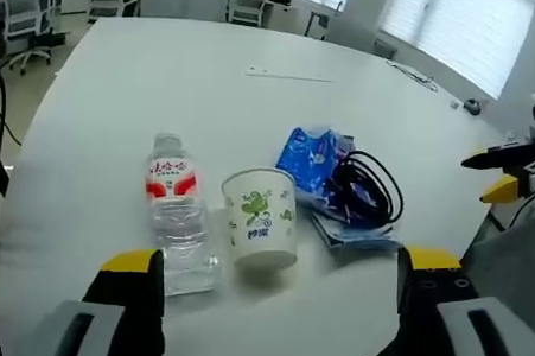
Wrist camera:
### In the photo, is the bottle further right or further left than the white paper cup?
left

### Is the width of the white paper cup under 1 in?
no

